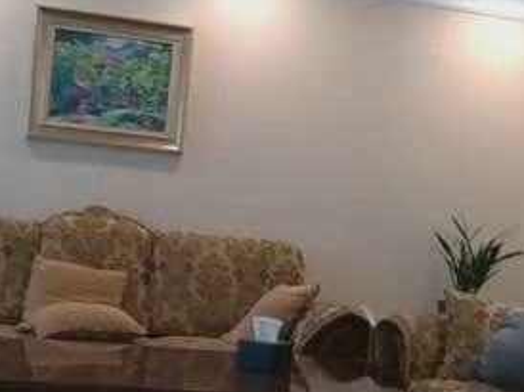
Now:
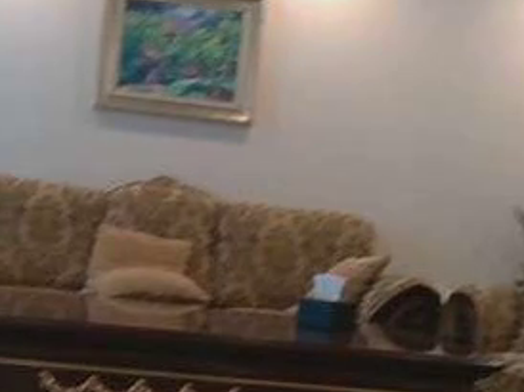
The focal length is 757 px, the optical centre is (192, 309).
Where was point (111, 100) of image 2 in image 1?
[43, 130]
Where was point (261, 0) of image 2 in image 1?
[188, 33]
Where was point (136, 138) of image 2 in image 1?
[68, 168]
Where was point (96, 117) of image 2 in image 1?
[28, 148]
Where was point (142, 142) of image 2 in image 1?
[74, 172]
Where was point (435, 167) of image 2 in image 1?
[358, 193]
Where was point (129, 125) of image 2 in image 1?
[60, 155]
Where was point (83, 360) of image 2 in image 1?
out of view
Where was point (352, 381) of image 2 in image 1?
out of view
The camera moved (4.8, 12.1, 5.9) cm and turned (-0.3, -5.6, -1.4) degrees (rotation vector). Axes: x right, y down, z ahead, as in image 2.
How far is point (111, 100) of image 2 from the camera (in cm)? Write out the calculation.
Same point in image 1: (43, 130)
Lens distortion: small
Without the rotation = (43, 130) rotated by (0.3, 5.6, 1.4) degrees = (123, 126)
Shift in y = 126 - 100 = 26 px
Pixels from centre = 126 - 309 = -183 px
Depth = (focal length * move down - pixels from centre * move ahead) / shift = (757 * 12.1 - (-183) * 5.9) / 26 = (9159.7 - (-1079.7)) / 26 = 10239.4 / 26 = 393.8 cm
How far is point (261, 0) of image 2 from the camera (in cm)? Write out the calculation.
Same point in image 1: (188, 33)
Lens distortion: small
Without the rotation = (188, 33) rotated by (0.3, 5.6, 1.4) degrees = (269, 28)
Shift in y = 28 - 0 = 28 px
Pixels from centre = 28 - 309 = -281 px
Depth = (focal length * move down - pixels from centre * move ahead) / shift = (757 * 12.1 - (-281) * 5.9) / 28 = (9159.7 - (-1657.9)) / 28 = 10817.6 / 28 = 386.3 cm
